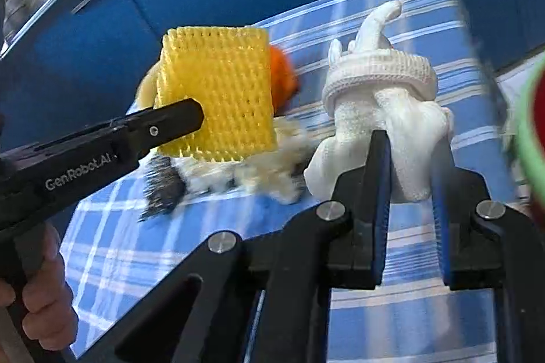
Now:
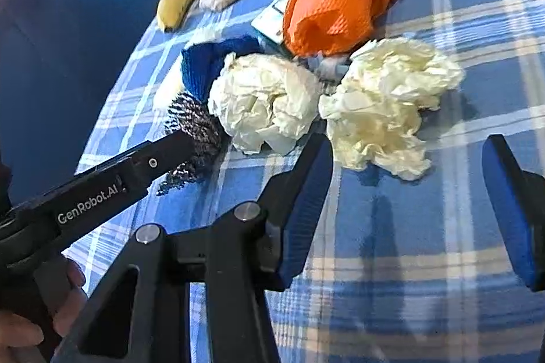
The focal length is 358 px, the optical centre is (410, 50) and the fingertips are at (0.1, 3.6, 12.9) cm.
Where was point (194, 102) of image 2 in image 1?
[163, 160]
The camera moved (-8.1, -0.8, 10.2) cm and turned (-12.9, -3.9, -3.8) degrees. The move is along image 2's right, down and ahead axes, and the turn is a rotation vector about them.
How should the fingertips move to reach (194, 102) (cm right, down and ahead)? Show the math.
In image 1: (163, 160)
Lens distortion: too large to triangulate
Depth ≈ 20.0 cm
Right of the camera ≈ -14.0 cm
Down from the camera ≈ 3.4 cm
From the fingertips = (right, down, depth) - fingertips = (-14.0, 3.4, 20.0) - (0.1, 3.6, 12.9) = (-14.1, -0.2, 7.1) cm
Between the fingers? no
